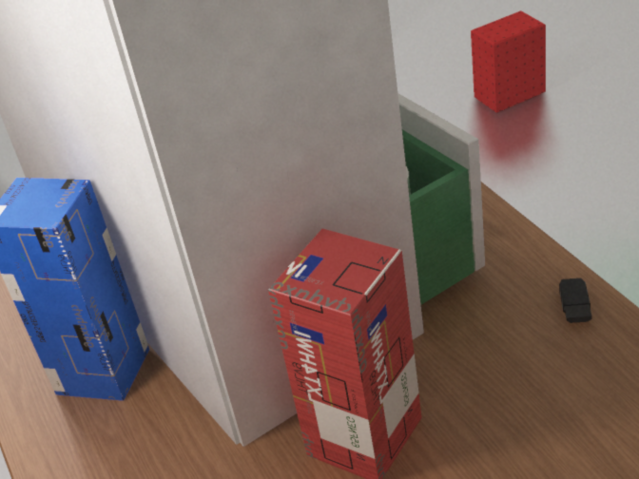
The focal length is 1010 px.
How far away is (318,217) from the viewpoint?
77.5 cm

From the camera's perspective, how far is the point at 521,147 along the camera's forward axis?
2.65 metres

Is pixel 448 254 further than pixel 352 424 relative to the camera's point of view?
Yes

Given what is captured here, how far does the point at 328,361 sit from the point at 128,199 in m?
0.20

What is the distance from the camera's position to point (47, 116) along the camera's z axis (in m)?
0.87

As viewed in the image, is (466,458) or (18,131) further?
(18,131)

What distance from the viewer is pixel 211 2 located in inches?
24.94

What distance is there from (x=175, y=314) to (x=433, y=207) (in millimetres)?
241

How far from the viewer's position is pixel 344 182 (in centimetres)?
77.4

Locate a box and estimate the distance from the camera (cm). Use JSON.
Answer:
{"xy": [349, 352], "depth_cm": 70.9}

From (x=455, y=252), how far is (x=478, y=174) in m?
0.08

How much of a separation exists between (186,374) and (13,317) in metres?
0.24

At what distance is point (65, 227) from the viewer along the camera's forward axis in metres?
0.80

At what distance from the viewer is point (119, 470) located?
848 millimetres

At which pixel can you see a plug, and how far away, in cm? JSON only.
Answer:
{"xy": [575, 300], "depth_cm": 91.0}

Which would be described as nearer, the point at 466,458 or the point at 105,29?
the point at 105,29

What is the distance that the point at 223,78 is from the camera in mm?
665

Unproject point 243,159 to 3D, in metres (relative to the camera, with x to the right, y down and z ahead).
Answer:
(-0.053, -0.056, 0.706)

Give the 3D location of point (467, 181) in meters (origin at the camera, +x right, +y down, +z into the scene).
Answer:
(0.131, -0.052, 0.890)
